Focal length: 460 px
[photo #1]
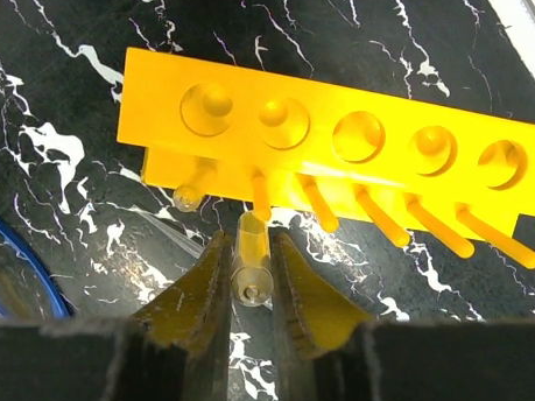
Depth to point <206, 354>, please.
6.6 centimetres from the camera.
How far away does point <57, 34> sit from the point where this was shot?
Around 25.7 centimetres.
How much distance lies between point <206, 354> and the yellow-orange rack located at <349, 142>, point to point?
About 14.6 centimetres, straight-line.
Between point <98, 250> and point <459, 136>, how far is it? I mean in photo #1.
I'd say 22.1 centimetres.
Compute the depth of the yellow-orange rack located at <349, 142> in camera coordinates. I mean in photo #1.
The camera is 19.7 centimetres from the yellow-orange rack located at <349, 142>.
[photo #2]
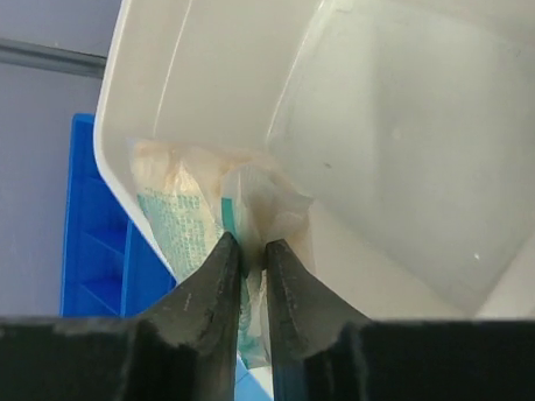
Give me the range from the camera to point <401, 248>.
37.0 centimetres, roughly.
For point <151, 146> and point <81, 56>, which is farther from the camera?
Point <81, 56> is further.
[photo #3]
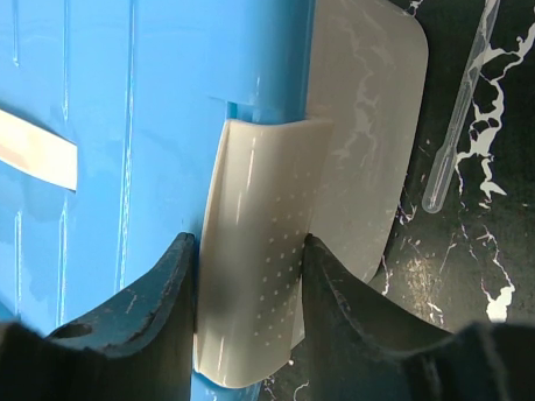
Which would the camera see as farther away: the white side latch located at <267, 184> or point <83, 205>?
It would be point <83, 205>.
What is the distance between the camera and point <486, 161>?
Close to 25.5 centimetres.
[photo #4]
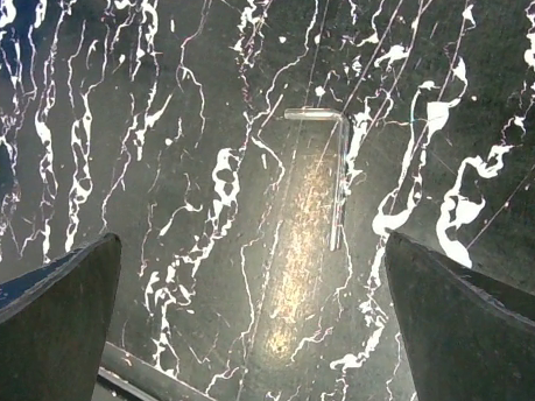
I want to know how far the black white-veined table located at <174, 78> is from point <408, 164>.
That's roughly 20.0 centimetres.
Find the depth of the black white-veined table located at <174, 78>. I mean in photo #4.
Estimated at 37.2 centimetres.
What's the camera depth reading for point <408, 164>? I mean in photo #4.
I'd estimate 29.4 centimetres.
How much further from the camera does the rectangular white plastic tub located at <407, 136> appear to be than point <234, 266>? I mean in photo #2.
24.6 centimetres farther.
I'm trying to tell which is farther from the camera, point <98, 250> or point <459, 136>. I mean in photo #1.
Point <98, 250> is further.
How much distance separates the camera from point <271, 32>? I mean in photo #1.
It's 26.2 centimetres away.
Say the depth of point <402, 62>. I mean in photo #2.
36.6 centimetres or so.
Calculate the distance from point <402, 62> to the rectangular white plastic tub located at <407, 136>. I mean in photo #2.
6.1 centimetres or so.
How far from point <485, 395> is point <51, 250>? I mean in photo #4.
It's about 44.6 centimetres.
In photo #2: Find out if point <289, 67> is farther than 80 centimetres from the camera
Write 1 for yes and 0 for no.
0
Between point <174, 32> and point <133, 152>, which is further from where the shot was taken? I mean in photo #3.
Point <133, 152> lies farther out.
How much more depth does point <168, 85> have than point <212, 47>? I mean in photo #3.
2.0 centimetres behind.
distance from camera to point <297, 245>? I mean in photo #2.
I'd estimate 14.7 centimetres.
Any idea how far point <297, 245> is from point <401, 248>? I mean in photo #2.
About 24.5 centimetres.
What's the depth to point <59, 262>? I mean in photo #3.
The camera is 20.4 centimetres from point <59, 262>.
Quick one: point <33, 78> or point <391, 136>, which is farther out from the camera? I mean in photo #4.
That would be point <33, 78>.
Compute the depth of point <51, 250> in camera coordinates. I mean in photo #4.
The camera is 45.1 centimetres from point <51, 250>.
